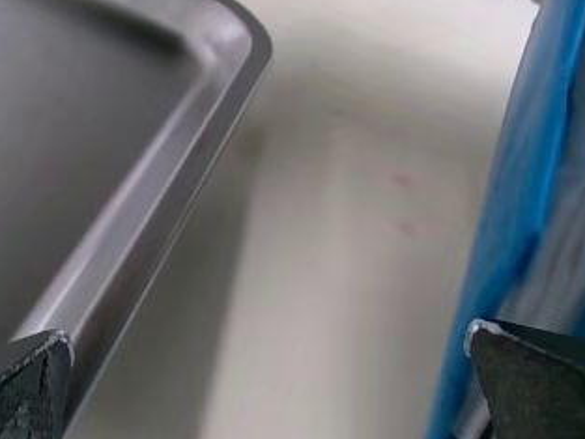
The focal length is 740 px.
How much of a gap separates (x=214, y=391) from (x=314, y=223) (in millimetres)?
98

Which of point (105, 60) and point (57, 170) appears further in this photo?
point (105, 60)

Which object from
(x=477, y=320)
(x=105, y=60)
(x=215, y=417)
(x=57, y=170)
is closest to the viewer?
(x=477, y=320)

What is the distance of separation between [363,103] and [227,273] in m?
0.161

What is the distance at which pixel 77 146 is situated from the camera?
11.04 inches

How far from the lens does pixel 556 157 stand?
127 millimetres

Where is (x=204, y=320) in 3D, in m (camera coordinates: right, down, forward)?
(-0.029, 0.033, 0.240)

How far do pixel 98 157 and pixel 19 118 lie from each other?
36 millimetres

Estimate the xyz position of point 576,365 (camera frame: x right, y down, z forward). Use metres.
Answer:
(0.031, 0.016, 0.083)

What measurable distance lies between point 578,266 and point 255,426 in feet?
0.415

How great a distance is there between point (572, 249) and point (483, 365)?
28 mm

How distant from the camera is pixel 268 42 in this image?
34.8 cm

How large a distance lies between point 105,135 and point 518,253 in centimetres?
20.7

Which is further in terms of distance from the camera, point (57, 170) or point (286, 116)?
point (286, 116)

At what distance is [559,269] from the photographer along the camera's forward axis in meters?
0.121

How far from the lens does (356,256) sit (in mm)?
294

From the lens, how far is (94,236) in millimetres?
247

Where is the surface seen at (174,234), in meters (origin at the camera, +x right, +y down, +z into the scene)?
(-0.041, 0.005, 0.256)

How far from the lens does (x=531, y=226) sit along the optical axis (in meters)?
0.120

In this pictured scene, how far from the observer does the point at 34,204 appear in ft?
0.820

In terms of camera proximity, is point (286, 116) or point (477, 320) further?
point (286, 116)

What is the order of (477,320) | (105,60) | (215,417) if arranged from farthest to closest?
1. (105,60)
2. (215,417)
3. (477,320)

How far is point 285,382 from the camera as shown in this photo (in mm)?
235
